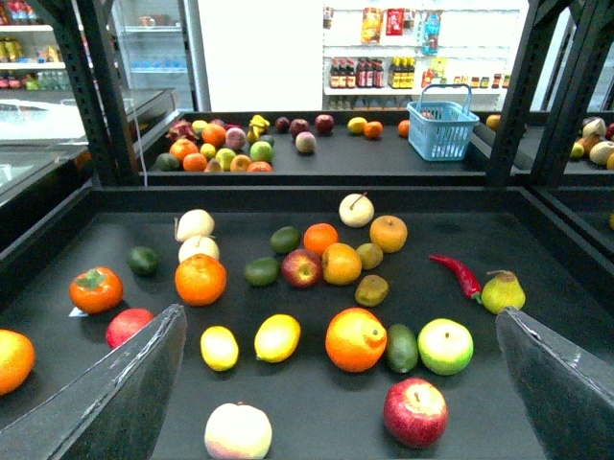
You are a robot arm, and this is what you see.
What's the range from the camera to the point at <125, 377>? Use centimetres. about 7.2 cm
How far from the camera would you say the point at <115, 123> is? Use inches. about 39.2 in
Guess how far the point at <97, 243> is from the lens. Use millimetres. about 908 mm
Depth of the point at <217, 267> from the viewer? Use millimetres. about 720 mm
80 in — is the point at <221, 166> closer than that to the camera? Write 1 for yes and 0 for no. 1
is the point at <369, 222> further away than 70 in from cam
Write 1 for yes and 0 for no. 0
